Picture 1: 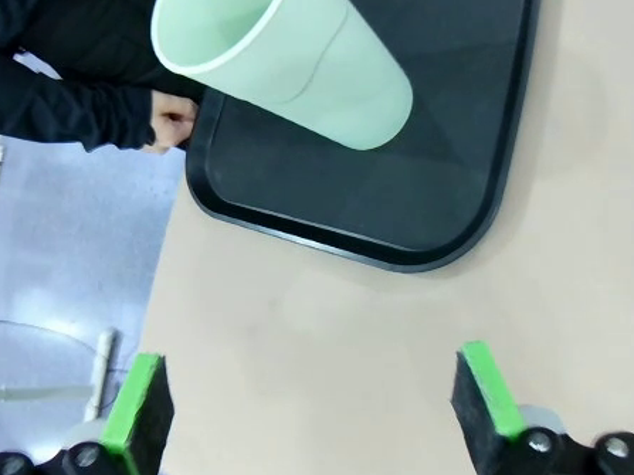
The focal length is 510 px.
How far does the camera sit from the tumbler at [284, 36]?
210 mm.
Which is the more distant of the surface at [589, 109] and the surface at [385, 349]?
The surface at [385, 349].
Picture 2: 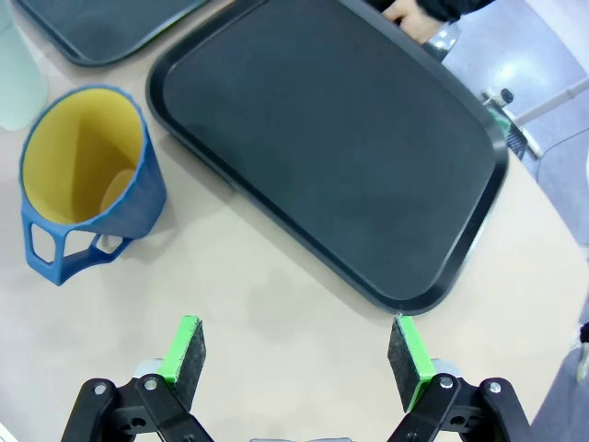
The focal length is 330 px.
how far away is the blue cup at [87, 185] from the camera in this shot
213 mm.
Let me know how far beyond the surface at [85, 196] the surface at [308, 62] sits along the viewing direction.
90 mm.
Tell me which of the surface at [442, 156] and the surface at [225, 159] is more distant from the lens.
The surface at [442, 156].
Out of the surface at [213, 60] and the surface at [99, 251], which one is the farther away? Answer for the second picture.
The surface at [213, 60].
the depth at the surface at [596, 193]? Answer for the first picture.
261 mm.
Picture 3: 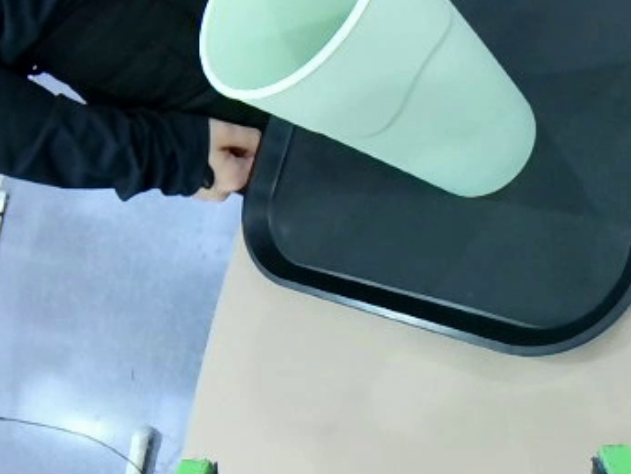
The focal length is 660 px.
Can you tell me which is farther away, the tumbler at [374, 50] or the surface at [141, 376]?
The surface at [141, 376].
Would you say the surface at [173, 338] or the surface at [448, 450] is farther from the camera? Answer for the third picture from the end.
The surface at [173, 338].
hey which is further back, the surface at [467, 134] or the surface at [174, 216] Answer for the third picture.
The surface at [174, 216].
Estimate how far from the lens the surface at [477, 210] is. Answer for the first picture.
295 mm.
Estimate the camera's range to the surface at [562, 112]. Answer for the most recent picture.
315 mm.
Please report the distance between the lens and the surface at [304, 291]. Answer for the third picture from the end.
354 mm.
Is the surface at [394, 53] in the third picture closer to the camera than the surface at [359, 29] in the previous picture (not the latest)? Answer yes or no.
Yes.
